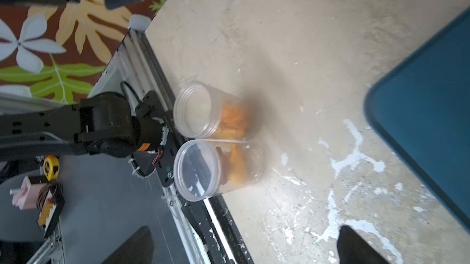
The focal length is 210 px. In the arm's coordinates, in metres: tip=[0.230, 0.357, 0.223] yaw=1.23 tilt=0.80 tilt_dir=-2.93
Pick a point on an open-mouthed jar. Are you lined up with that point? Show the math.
Open-mouthed jar: at (202, 109)
Where the gripper would land, going straight down: (320, 190)
Gap right in the picture ≈ -0.107 m
Gap up in the picture ≈ 0.090 m
Picture right, in the arm's axes = (cos(yaw), sin(yaw)) = (cos(1.23), sin(1.23)) = (0.334, 0.942)
Picture up, in the arm's axes = (-sin(yaw), cos(yaw)) = (-0.942, 0.334)
Move = gap right * picture right + gap up * picture up = -0.107 * (0.334, 0.942) + 0.090 * (-0.942, 0.334) = (-0.121, -0.071) m
Target = tip + move = (0.230, 0.357) + (-0.121, -0.071) = (0.109, 0.286) m
Length of the move = sqrt((-0.121)^2 + (-0.071)^2) = 0.140 m
Lined up (within 0.02 m)? 0.140 >= 0.02, so no
